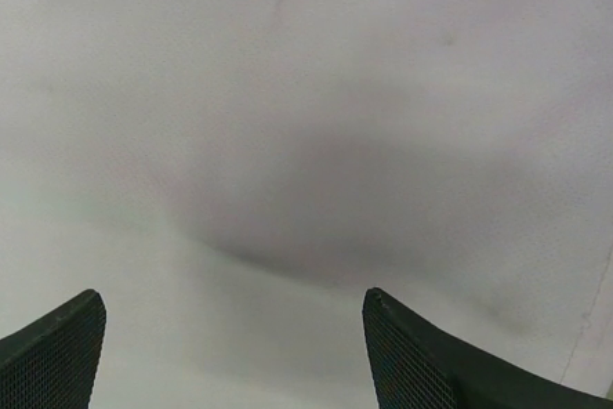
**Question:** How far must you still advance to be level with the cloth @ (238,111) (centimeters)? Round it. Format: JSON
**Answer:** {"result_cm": 5}

